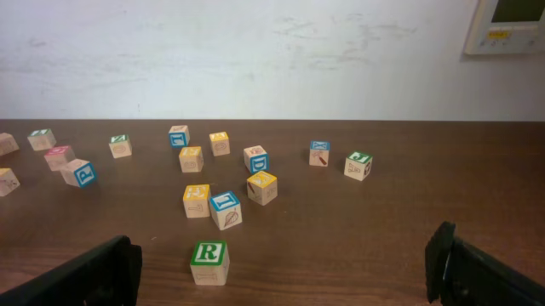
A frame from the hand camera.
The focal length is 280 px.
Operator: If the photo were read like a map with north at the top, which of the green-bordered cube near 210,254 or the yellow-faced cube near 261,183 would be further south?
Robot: The green-bordered cube.
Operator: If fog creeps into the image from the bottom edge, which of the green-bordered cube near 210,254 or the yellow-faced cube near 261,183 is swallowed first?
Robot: The green-bordered cube.
